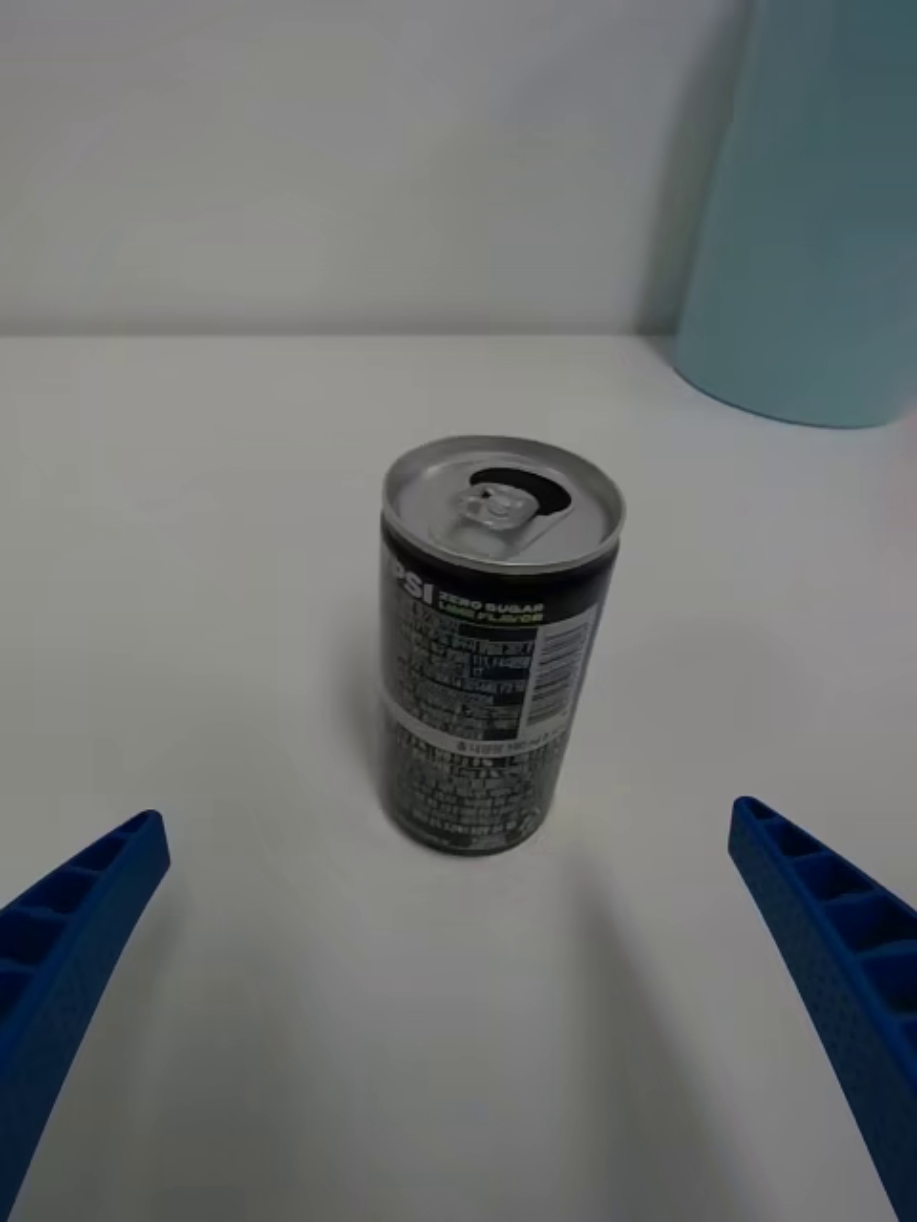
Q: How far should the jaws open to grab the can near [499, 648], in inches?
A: 1.9 in.
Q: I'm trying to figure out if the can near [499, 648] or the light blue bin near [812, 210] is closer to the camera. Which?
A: The can.
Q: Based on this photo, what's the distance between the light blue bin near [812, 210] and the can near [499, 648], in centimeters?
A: 35.4 cm.
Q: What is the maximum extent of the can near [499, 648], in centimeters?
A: 10.6 cm.
